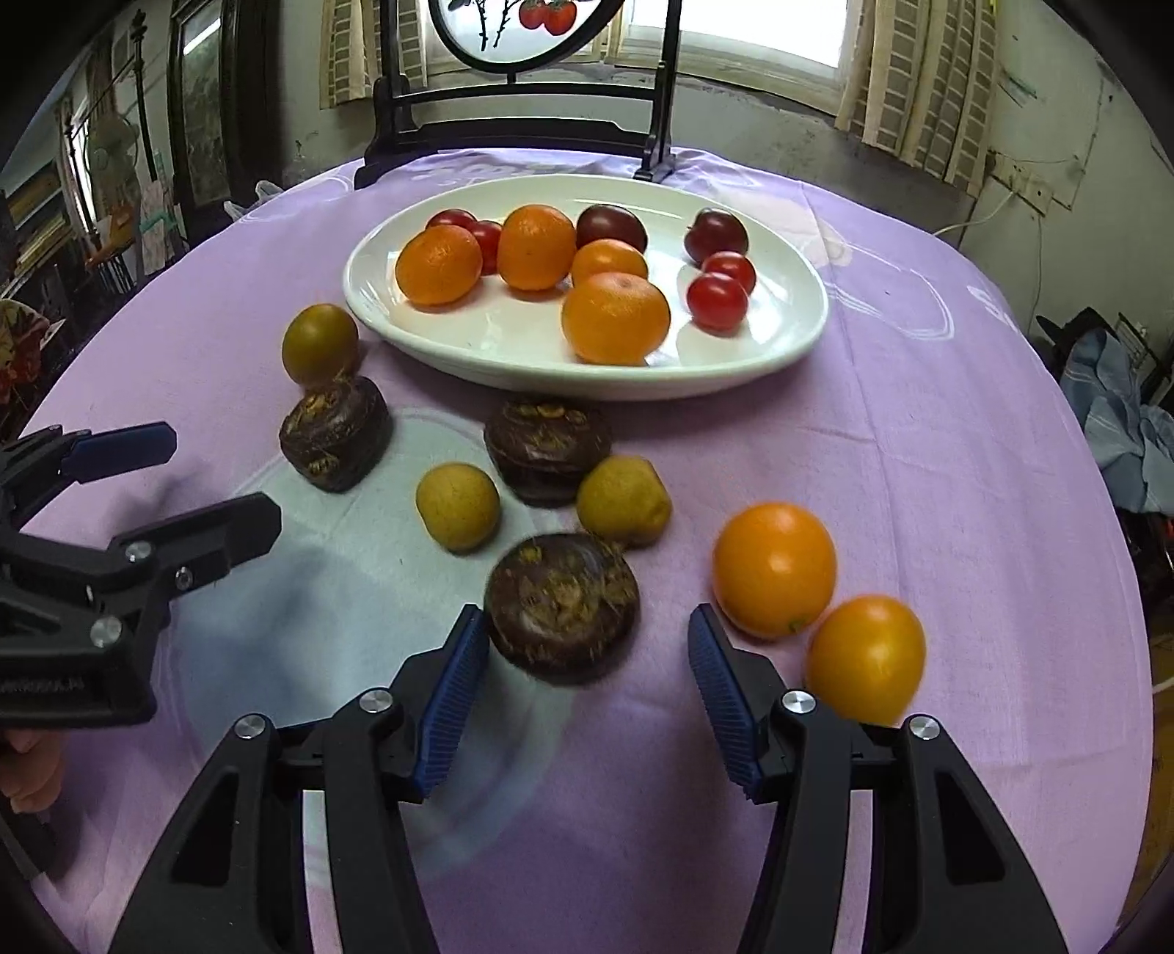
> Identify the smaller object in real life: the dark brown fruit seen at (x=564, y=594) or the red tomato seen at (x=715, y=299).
red tomato
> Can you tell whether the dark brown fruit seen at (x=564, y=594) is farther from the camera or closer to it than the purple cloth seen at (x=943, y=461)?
closer
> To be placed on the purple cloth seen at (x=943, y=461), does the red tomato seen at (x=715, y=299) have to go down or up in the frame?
down
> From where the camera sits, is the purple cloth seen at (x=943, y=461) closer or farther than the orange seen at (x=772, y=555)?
farther
